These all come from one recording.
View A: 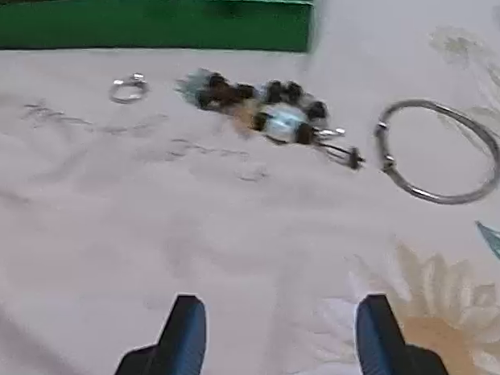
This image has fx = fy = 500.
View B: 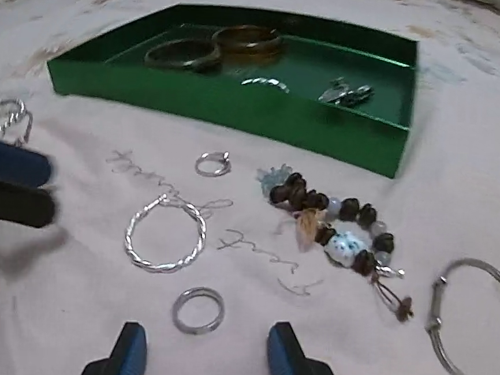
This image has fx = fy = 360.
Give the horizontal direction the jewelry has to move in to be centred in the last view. right
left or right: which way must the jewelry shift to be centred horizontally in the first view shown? left
